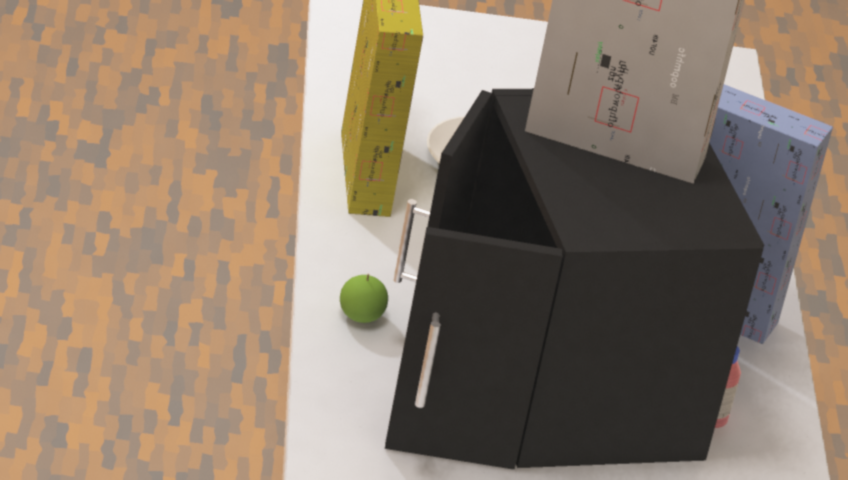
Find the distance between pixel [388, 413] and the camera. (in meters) 3.64 metres
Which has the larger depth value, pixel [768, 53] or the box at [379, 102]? pixel [768, 53]
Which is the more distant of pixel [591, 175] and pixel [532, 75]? pixel [532, 75]
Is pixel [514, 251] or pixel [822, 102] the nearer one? pixel [514, 251]
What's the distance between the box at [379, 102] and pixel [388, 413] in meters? 0.44 metres
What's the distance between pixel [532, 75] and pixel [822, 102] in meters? 1.91 metres
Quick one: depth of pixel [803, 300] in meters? 5.54 metres
